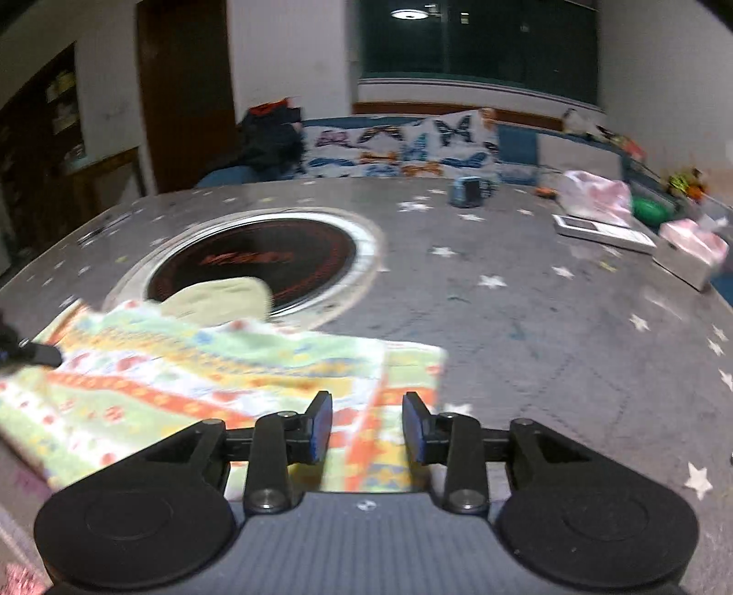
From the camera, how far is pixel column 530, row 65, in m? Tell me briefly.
It's about 2.00 m away.

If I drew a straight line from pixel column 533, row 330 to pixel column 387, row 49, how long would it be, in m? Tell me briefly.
Roughly 2.86 m.

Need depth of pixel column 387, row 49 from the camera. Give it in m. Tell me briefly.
2.11 m, roughly.

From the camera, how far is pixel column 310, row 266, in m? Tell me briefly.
Its depth is about 0.33 m.

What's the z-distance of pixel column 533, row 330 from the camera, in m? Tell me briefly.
I'd say 0.23 m.

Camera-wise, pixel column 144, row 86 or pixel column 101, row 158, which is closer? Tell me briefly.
Pixel column 144, row 86 is closer.

